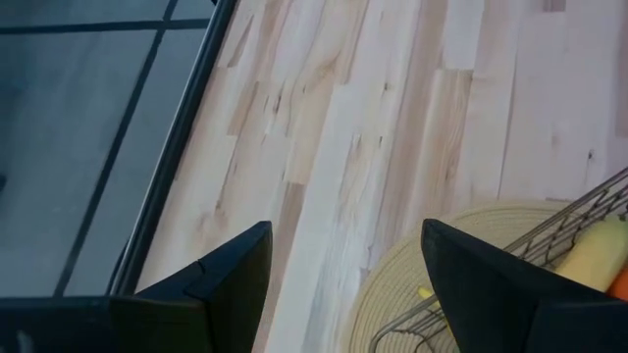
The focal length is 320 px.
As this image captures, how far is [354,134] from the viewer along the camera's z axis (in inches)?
16.38

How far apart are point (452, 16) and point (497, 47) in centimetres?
7.5

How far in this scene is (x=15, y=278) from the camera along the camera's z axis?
1893 millimetres

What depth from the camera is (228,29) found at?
1.817 ft

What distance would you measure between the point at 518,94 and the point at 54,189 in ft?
8.273

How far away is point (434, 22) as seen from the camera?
0.422 meters

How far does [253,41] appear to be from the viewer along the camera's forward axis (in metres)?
0.524

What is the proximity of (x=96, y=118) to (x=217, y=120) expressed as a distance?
2043 millimetres

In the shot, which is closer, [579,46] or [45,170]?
[579,46]

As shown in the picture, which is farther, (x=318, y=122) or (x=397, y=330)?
(x=318, y=122)

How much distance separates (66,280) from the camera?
5.723 feet

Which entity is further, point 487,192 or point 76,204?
point 76,204

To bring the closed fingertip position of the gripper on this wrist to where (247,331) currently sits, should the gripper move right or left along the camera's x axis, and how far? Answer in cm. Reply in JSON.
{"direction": "left", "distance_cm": 2.8}

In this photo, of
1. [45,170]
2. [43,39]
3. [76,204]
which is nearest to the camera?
[76,204]

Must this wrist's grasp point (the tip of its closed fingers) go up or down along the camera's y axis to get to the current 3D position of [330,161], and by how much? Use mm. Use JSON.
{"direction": "up", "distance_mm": 44}

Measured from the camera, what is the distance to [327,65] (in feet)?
1.513

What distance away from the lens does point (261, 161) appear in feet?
1.490

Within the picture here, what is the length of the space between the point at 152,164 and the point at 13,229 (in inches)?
45.47

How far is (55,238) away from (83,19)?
1.732m

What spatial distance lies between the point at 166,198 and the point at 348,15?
1.298 ft

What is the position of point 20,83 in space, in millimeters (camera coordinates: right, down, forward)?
(-2360, -765, 2503)

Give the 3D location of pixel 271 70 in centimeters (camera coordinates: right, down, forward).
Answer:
(-7.1, -17.2, 49.5)

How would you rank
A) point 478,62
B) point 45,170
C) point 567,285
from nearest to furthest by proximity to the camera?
point 567,285, point 478,62, point 45,170

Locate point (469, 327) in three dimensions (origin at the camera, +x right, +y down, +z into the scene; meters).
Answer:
(0.038, 0.037, 0.079)

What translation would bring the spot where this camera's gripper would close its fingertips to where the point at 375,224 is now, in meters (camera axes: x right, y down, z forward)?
(0.059, 0.033, 0.266)

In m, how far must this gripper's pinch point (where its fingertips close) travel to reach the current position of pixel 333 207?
0.290

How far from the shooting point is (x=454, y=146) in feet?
1.210
